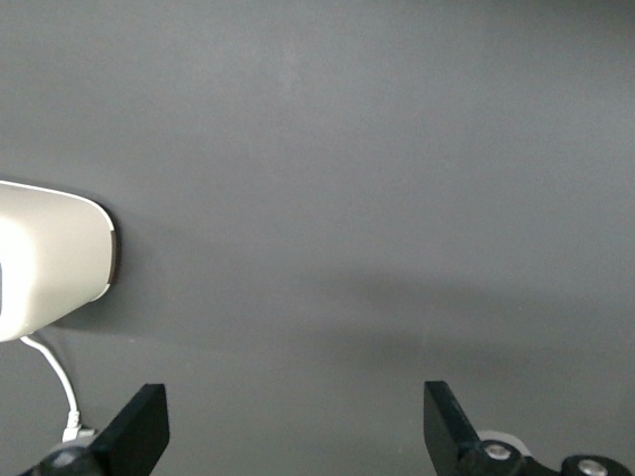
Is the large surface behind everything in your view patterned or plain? It is plain, with only soft shadows and faint smudges across it.
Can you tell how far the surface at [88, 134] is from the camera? 0.539 meters
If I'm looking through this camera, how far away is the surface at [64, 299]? 0.468 meters
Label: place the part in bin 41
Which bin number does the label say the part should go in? The label says the part should go in bin 41.
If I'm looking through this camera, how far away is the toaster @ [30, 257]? 0.407 meters
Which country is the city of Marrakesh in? Marrakesh is in Morocco.
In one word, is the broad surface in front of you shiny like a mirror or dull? Dull
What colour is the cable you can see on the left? White
